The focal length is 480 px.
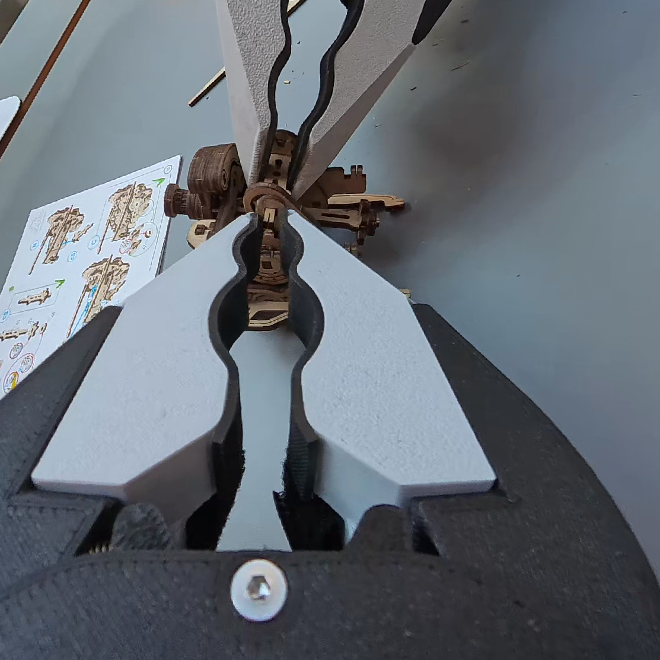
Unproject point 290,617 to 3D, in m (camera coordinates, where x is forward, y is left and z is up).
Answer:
(0.053, 0.005, -0.028)

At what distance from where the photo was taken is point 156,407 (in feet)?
0.24

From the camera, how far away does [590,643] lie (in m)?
0.06

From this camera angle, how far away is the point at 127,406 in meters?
0.07

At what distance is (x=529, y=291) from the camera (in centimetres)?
16.9

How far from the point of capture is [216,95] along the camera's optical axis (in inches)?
11.11

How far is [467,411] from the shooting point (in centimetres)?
8.0

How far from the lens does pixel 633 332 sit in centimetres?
15.4

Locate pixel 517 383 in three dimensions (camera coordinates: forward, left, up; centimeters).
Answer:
(16.1, -5.6, -1.4)

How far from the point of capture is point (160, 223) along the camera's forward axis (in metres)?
0.26

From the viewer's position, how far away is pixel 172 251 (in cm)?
24.6
